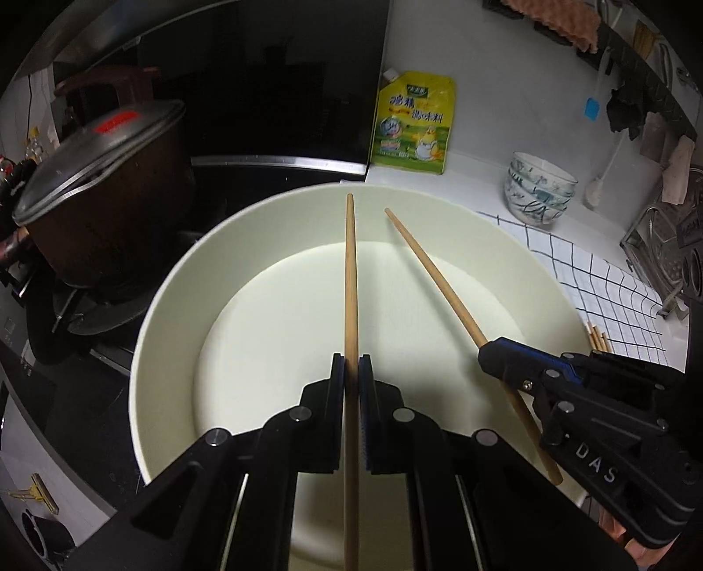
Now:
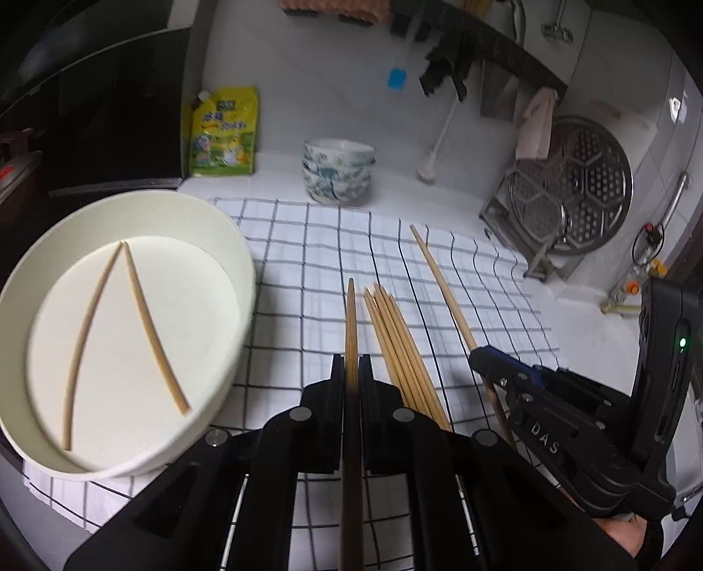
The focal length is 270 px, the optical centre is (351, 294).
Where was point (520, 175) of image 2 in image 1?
[659, 213]
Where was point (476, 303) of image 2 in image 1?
[636, 341]
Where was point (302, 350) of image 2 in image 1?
hidden
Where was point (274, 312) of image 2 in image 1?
hidden
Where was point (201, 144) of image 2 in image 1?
[389, 129]
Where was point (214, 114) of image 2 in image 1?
[404, 98]
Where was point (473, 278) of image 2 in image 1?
[632, 315]
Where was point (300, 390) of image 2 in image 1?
hidden
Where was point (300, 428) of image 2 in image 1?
on the gripper
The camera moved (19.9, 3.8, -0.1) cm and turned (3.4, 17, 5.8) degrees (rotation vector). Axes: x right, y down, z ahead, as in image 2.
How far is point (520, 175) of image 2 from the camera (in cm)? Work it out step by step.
In image 1: (659, 213)
Lens distortion: too large to triangulate
Estimated depth ≈ 47.5 cm
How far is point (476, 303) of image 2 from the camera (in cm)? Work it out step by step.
In image 1: (636, 341)
Lens distortion: too large to triangulate
Estimated depth ≈ 36.2 cm
